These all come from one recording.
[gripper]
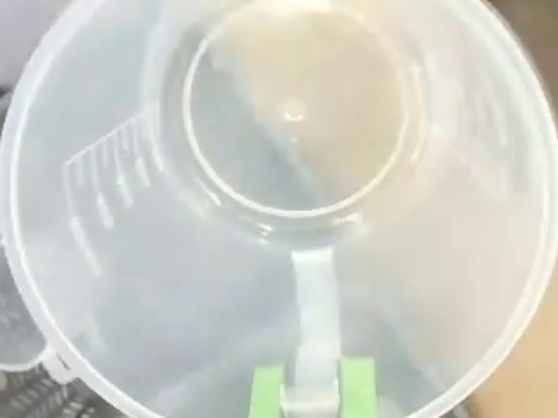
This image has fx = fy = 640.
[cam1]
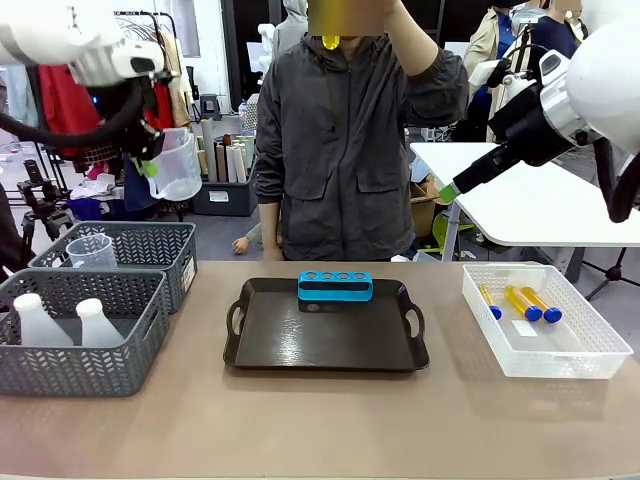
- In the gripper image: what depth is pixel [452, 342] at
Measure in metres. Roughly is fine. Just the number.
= 0.12
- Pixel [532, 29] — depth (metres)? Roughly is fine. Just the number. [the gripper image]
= 0.45
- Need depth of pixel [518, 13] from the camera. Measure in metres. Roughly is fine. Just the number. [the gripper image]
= 0.45
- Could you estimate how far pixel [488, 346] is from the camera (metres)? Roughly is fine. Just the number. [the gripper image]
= 0.11
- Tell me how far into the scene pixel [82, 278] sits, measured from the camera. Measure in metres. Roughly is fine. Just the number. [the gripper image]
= 0.12
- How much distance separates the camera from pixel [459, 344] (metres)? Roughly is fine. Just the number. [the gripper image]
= 0.11
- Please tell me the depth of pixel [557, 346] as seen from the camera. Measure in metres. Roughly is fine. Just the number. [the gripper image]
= 0.48
